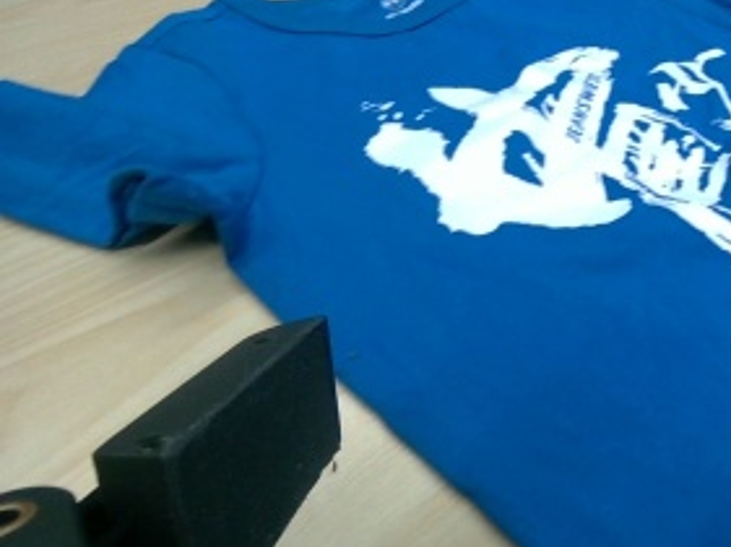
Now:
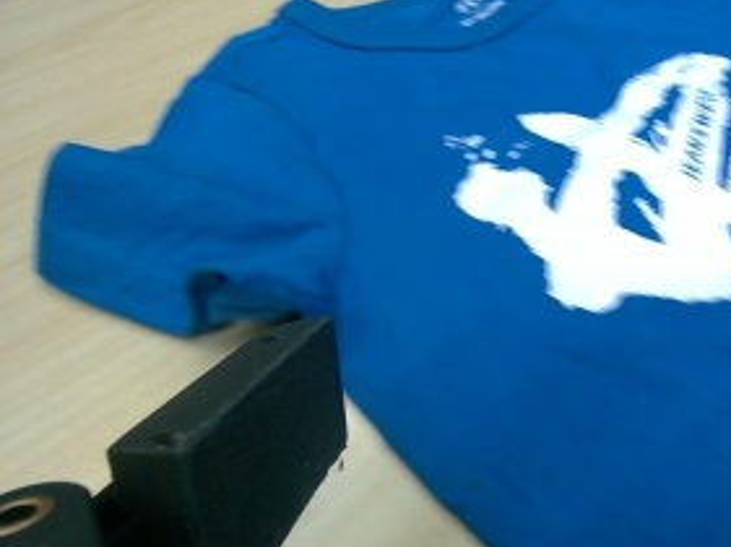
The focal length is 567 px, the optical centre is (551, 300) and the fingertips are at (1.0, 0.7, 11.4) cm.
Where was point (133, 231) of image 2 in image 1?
[63, 159]
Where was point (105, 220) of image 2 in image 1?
[35, 148]
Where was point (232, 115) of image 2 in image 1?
[166, 77]
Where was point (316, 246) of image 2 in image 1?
[233, 178]
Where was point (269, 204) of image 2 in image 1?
[193, 144]
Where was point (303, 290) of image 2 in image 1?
[218, 212]
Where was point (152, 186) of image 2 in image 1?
[85, 125]
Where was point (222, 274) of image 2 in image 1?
[144, 198]
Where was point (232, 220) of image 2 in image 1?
[158, 154]
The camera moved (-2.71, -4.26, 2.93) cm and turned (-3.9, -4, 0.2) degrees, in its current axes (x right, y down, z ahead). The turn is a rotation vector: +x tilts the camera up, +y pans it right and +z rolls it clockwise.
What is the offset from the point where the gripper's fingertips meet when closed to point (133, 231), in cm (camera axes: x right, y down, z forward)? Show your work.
In image 1: (63, 159)
Lens distortion: small
Without the rotation = (63, 159) rotated by (3.9, 4, -0.2) degrees = (119, 128)
Disparity in y = 128 - 231 = -103 px
Pixels from centre = 128 - 300 = -172 px
Depth = (focal length * move down - pixels from centre * move ahead) / disparity = (567 * (-4.26) - (-172) * 2.93) / (-103) = (-2415.42 - (-503.96)) / (-103) = -1911.46 / (-103) = 18.6 cm
Right of the camera ~ -13.9 cm
Down from the camera ~ -2.3 cm
From the fingertips = (right, down, depth) - fingertips = (-13.9, -2.3, 18.6) - (1.0, 0.7, 11.4) = (-14.9, -3.0, 7.2) cm
Between the fingers? no
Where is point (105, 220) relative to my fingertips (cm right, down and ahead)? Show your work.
In image 1: (35, 148)
Lens distortion: small
Without the rotation = (35, 148) rotated by (3.9, 4, -0.2) degrees = (93, 118)
Disparity in y = 118 - 220 = -102 px
Pixels from centre = 118 - 300 = -182 px
Depth = (focal length * move down - pixels from centre * move ahead) / disparity = (567 * (-4.26) - (-182) * 2.93) / (-102) = (-2415.42 - (-533.26)) / (-102) = -1882.16 / (-102) = 18.5 cm
Right of the camera = (x - centre x) * depth / focal length = (105 - 551) * 18.5 / 567 = -14.6 cm
Down from the camera = (y - centre y) * depth / focal length = (220 - 300) * 18.5 / 567 = -2.6 cm
From the fingertips = (right, down, depth) - fingertips = (-14.6, -2.6, 18.5) - (1.0, 0.7, 11.4) = (-15.6, -3.3, 7.1) cm
Between the fingers? no
